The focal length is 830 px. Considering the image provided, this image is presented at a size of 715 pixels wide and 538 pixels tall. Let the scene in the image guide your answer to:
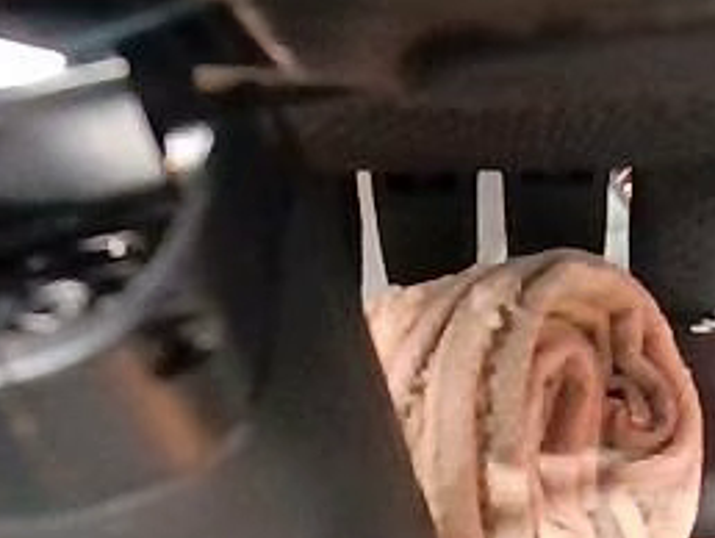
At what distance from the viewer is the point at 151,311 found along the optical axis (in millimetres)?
59

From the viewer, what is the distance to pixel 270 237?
6.6 cm

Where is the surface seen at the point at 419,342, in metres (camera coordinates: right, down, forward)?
(0.007, 0.009, 0.097)

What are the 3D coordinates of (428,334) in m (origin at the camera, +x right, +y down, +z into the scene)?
(0.008, 0.008, 0.097)

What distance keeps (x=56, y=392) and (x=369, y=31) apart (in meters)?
0.032

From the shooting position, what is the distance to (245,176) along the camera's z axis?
0.212 feet

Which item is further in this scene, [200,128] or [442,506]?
[442,506]

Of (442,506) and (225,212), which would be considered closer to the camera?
(225,212)

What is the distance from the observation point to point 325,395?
0.070 m

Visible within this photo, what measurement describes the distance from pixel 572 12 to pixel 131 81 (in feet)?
0.098

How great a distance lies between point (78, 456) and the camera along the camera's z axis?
0.204 feet

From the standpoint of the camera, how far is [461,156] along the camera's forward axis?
7.0 cm

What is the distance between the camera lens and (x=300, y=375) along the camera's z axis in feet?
0.223

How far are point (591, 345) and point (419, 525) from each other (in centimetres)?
3.2

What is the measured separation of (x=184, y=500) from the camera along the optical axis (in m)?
0.065

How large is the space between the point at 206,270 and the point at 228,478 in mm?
17

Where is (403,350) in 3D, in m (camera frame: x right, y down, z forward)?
(0.005, 0.010, 0.098)

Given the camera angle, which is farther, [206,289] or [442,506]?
[442,506]

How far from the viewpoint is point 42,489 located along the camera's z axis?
63 millimetres

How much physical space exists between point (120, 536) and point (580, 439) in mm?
52
